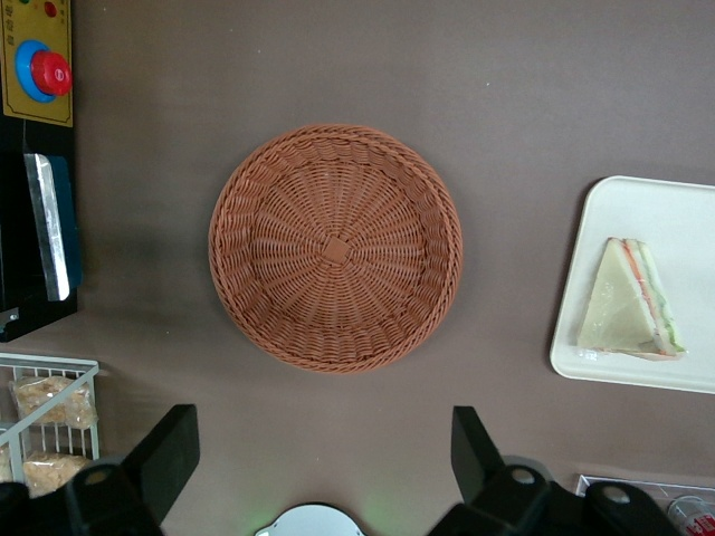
How much farther than the red button at [53, 74] is the cream tray at [683, 222] from the camera in centimetres? Digits only.
8.2
Estimate the camera's range to pixel [43, 185]. Answer in centimetres. Digits only.
43.7
What depth would a depth sensor at the camera report for the reddish-brown wicker basket at [335, 246] in centimetres? Digits only.
53.5
Is it pixel [110, 400] or pixel [320, 66] that's closer to the camera?
pixel [320, 66]
Looking at this photo, what's the depth of the wrapped sandwich at [631, 300] in centimetres? Digits only.
52.8
